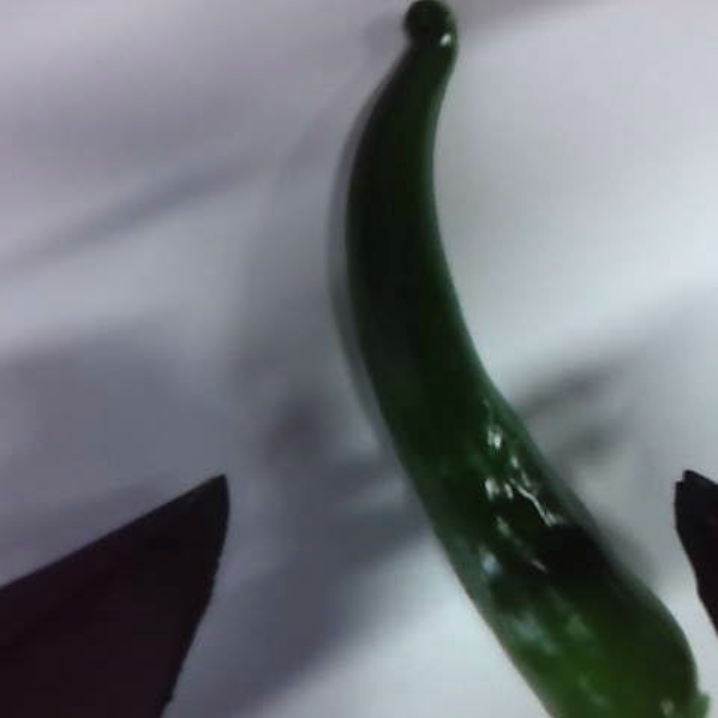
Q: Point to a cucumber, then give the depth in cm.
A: (450, 406), 13.4 cm
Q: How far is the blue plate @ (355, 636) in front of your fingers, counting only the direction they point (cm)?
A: This photo doesn't show any blue plate.
